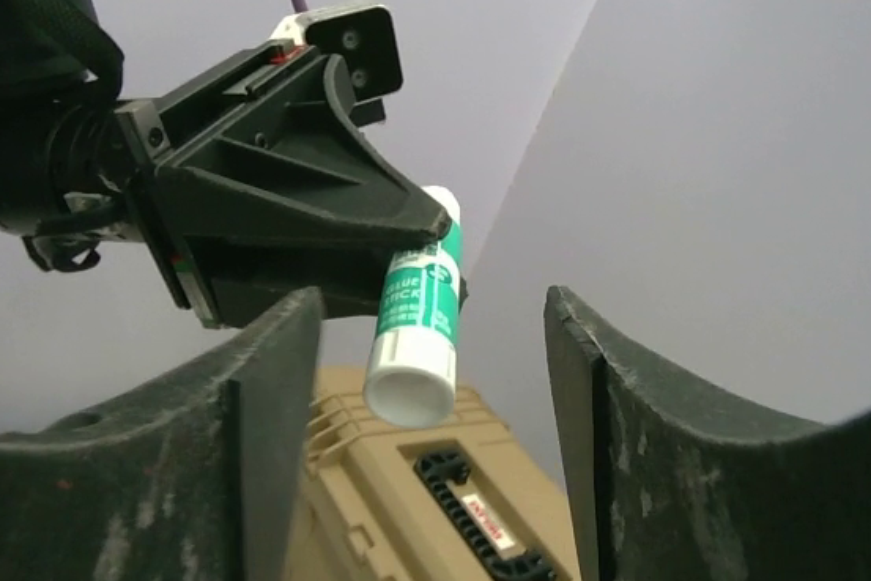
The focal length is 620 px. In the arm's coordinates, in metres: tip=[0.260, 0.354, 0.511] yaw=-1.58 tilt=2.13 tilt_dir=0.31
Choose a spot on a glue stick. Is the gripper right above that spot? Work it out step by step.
Glue stick: at (410, 389)
Going straight down, the gripper lands at: (434, 302)
Offset right in the image: about 0.001 m
Offset up in the image: about -0.022 m
Image right, in the arm's axes = (cos(yaw), sin(yaw)) = (cos(-1.58), sin(-1.58)) = (-0.009, -1.000)
Image up, in the arm's axes = (-sin(yaw), cos(yaw)) = (1.000, -0.009)
Move = offset right * image right + offset up * image up = 0.001 * (-0.009, -1.000) + (-0.022) * (1.000, -0.009) = (-0.022, -0.001) m
Target = tip + move = (0.260, 0.354) + (-0.022, -0.001) = (0.238, 0.353) m
Length of the move = sqrt((-0.022)^2 + (-0.001)^2) = 0.022 m
Lined up (within 0.02 m)? 0.022 >= 0.02, so no
